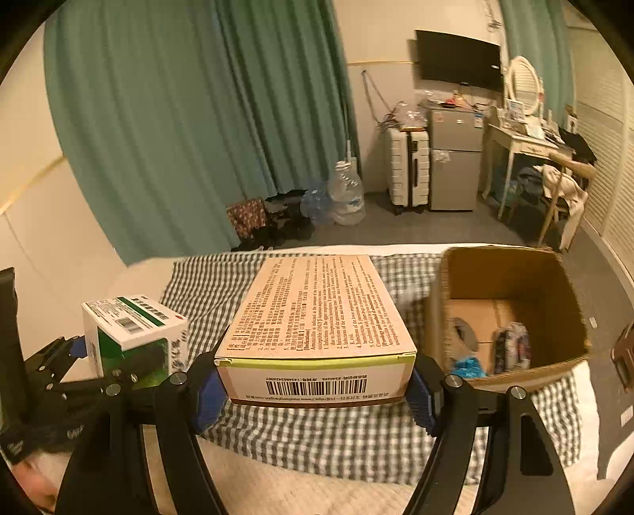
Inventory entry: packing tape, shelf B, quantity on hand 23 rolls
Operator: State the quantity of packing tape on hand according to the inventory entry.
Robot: 23 rolls
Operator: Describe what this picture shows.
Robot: Black gripper jaws hold a printed box above a checked cloth, with an open cardboard box to the right and a room with teal curtains, a suitcase and a dressing table behind.
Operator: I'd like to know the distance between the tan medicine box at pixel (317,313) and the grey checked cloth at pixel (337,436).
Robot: 0.342 m.
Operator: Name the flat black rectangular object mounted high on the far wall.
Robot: A television
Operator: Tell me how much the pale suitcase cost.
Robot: I can't tell the suitcase's price from a photo.
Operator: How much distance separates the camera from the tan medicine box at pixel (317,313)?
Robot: 0.099 m.
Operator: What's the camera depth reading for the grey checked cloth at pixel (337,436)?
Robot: 0.323 m.
